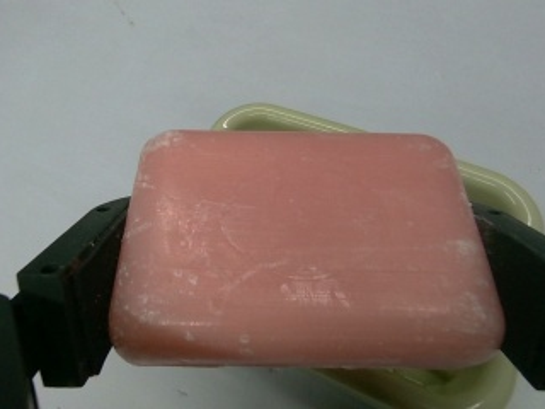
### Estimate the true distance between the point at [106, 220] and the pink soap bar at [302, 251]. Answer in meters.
0.043

